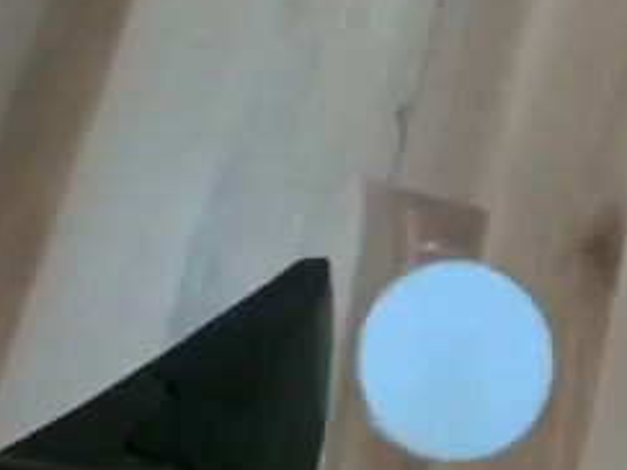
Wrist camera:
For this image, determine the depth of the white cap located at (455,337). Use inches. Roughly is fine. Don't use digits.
seven inches
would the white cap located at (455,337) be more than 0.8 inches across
yes
